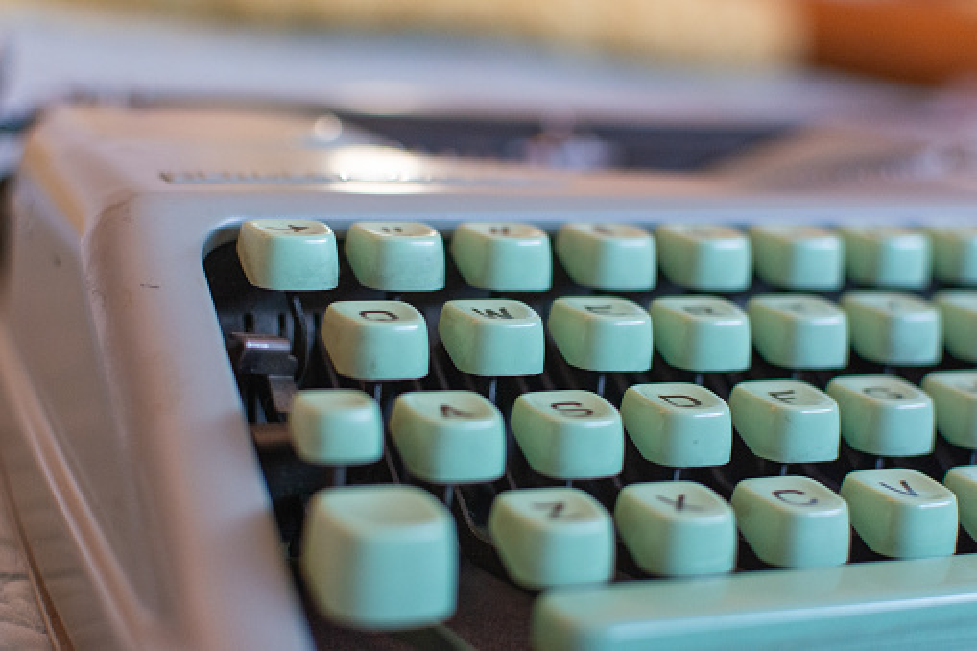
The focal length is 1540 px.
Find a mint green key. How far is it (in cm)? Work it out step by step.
Location: (381, 557)
Edge pixels: (306, 525), (455, 590)
Apparent size = sqrt((455 - 306)^2 + (590 - 525)^2) = 163 px
Actual size: about 2.0 cm
Depth = focal length * actual size / apparent size = 1540 * 2.0 / 163 = 18.9 cm
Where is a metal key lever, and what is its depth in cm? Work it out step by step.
Location: (265, 369)
Edge pixels: (246, 333), (286, 411)
Apparent size = sqrt((286 - 246)^2 + (411 - 333)^2) = 88 px
Actual size: about 1.3 cm
Depth = focal length * actual size / apparent size = 1540 * 1.3 / 88 = 22.8 cm
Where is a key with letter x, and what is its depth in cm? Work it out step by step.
Location: (676, 529)
Edge pixels: (615, 506), (736, 550)
Apparent size = sqrt((736 - 615)^2 + (550 - 506)^2) = 129 px
Actual size: about 1.8 cm
Depth = focal length * actual size / apparent size = 1540 * 1.8 / 129 = 21.5 cm
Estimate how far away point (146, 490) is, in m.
0.204
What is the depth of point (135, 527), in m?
0.204
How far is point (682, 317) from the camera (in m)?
0.258
